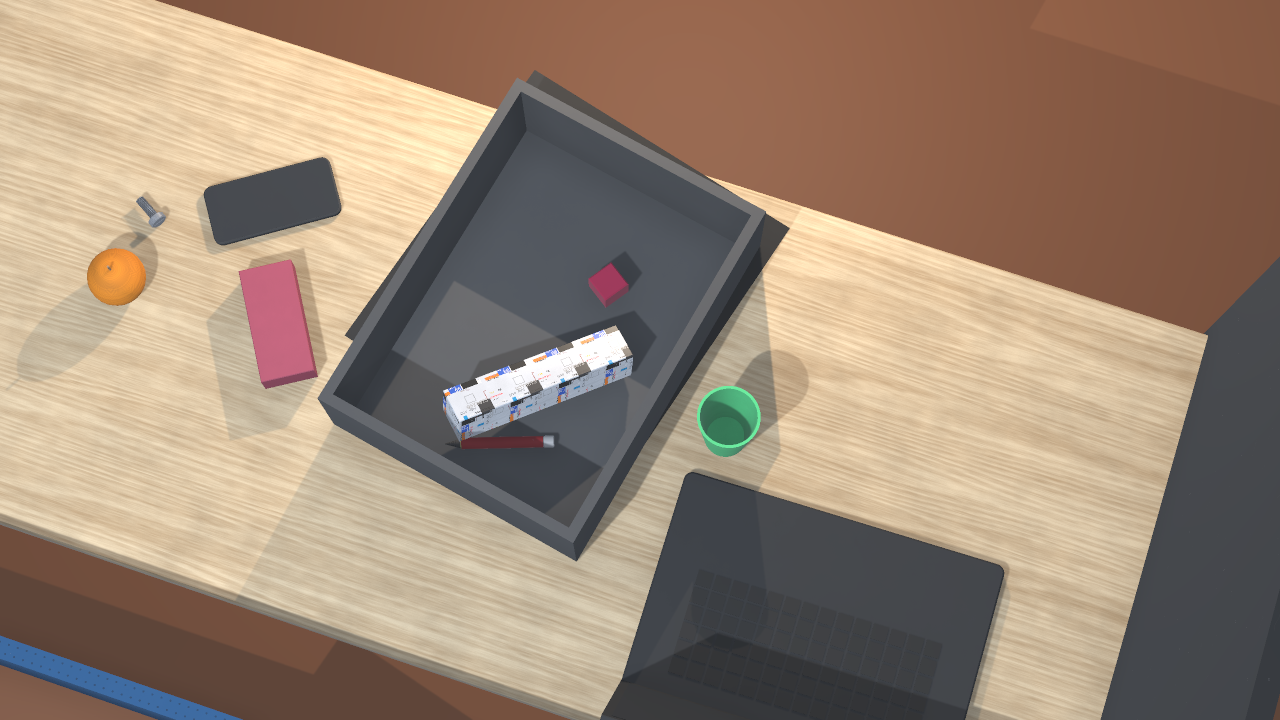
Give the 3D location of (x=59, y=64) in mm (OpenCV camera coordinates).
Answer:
(-649, -330, 2384)

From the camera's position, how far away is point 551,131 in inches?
91.18

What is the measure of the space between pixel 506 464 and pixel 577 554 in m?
0.129

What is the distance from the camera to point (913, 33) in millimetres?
3047

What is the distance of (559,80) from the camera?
3.030m

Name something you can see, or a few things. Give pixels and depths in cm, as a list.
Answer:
- laptop [802,617]: 221.8 cm
- cube [608,285]: 228.4 cm

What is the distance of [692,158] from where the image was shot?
3.001m

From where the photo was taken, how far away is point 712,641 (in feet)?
7.257

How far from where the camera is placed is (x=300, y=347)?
227.1 cm

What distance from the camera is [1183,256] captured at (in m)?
2.964

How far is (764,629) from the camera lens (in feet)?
7.264

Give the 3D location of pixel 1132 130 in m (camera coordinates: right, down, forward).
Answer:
(0.695, -0.324, 3.010)

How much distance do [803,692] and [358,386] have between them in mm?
564

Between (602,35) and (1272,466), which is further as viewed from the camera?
(602,35)

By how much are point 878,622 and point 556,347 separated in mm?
450

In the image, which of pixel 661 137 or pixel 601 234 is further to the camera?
pixel 661 137

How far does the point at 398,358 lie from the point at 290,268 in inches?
5.94
